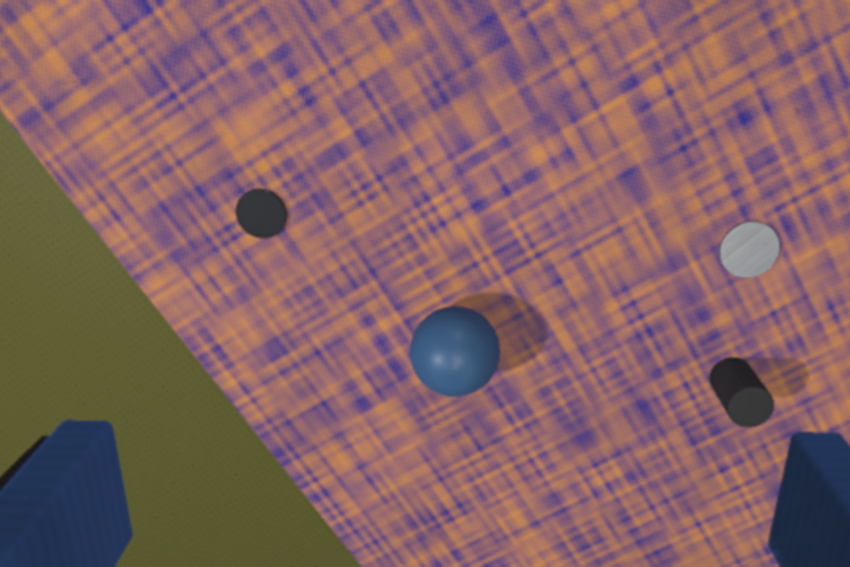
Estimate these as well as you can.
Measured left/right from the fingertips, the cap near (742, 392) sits 12.2 centimetres to the right.
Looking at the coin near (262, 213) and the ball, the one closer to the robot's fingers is the ball.
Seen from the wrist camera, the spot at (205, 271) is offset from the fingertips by 11.6 centimetres to the left.
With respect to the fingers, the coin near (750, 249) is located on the right.
